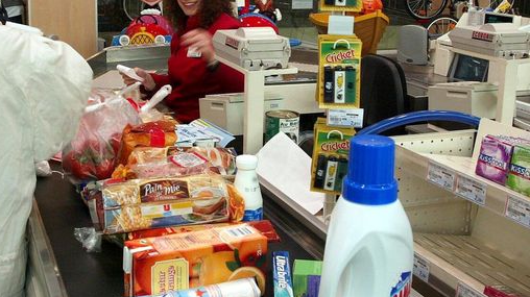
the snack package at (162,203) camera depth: 177.4 cm
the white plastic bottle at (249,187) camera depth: 187.3 cm
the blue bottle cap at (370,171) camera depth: 127.1 cm
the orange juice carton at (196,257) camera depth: 163.9 cm
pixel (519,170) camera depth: 171.8 cm
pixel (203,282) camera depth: 165.2 cm
